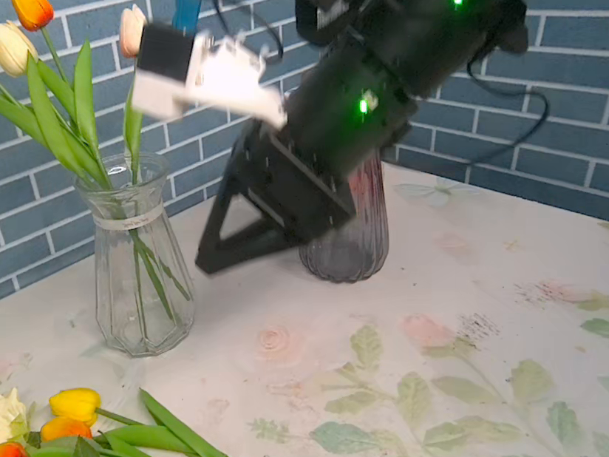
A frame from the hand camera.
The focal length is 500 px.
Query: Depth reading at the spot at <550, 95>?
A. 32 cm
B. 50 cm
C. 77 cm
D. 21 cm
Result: C
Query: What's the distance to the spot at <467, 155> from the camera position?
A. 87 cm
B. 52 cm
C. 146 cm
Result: A
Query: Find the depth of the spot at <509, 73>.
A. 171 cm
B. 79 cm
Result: B
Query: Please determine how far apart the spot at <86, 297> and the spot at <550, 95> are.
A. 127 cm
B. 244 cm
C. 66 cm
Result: C
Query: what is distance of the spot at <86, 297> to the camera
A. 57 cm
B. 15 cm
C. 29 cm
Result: A
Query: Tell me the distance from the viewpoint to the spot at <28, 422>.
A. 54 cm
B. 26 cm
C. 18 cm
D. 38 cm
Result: D
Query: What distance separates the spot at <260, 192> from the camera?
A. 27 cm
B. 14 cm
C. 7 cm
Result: A
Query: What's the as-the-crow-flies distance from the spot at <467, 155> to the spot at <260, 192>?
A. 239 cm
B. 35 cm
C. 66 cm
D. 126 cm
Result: C
